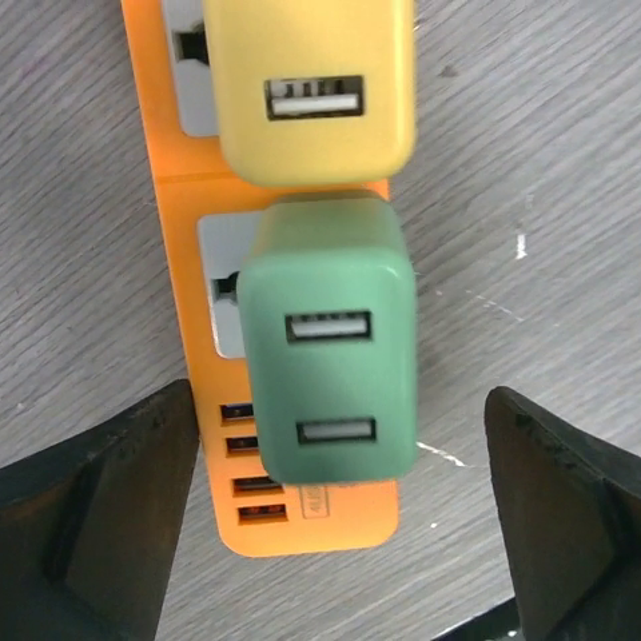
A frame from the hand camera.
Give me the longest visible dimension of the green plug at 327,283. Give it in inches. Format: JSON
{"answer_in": 2}
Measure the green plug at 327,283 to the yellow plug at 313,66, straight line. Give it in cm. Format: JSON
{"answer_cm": 3}
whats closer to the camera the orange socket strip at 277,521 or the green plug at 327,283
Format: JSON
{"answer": "green plug"}
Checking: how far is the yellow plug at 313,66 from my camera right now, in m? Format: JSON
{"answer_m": 0.07}
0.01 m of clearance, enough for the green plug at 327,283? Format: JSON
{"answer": false}
